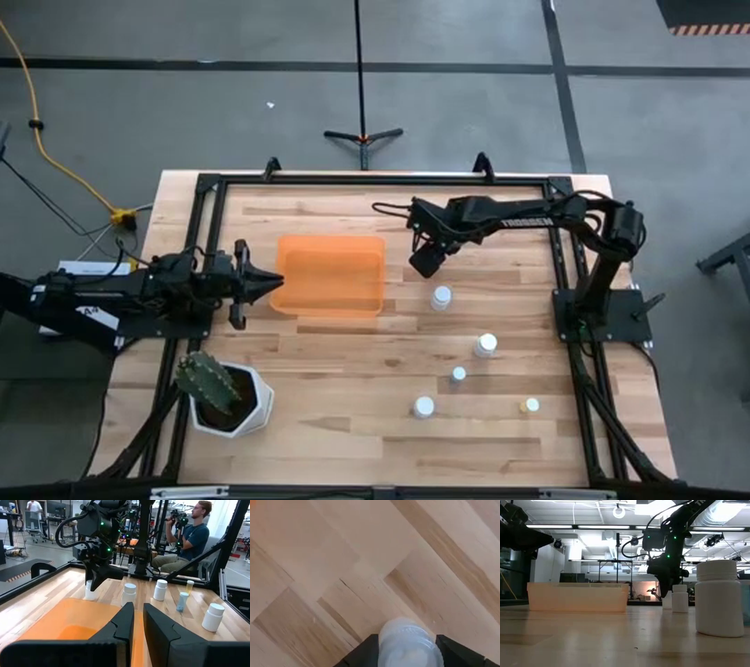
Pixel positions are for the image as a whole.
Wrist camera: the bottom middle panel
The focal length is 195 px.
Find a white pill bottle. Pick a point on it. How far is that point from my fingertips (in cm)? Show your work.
Where the fingertips would meet: pixel (409, 642), depth ~ 10.9 cm
White pill bottle: pixel (410, 657), depth ~ 8.8 cm
Forward = object depth - fingertip depth = 8.8 - 10.9 = -2.1 cm
Right of the fingertips ~ -0.2 cm
Down from the fingertips ~ 0.3 cm
Distance = sqrt(forward**2 + right**2 + down**2) = sqrt((-2.1)**2 + (-0.2)**2 + 0.3**2) = 2.1 cm
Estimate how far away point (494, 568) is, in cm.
15.1
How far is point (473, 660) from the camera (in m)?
0.073
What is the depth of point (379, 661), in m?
0.090
